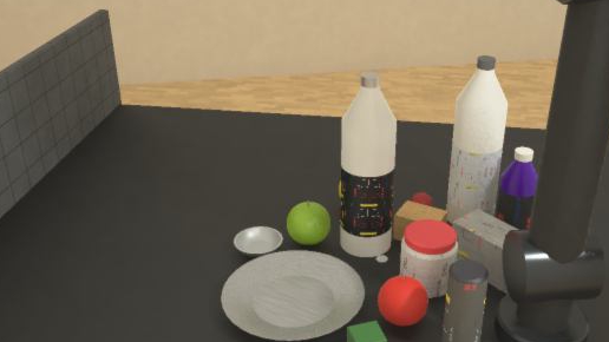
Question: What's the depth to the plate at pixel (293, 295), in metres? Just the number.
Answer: 1.090

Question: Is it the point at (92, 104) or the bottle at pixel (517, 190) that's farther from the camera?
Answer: point at (92, 104)

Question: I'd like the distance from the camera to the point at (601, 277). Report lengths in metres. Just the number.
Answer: 0.895

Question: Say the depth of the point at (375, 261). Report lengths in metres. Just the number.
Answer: 1.169

